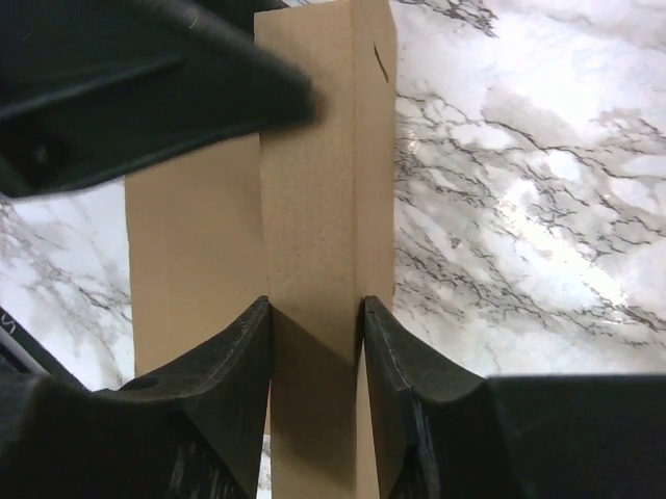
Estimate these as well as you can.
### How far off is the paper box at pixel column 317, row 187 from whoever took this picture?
12.1 cm

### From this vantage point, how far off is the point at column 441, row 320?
25.3 cm

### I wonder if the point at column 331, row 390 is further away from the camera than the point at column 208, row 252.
no

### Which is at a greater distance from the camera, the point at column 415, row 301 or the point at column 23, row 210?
the point at column 23, row 210

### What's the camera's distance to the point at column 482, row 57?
22.7 cm

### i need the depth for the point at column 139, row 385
7.3 cm

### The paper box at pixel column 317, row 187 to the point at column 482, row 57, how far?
16.4 cm

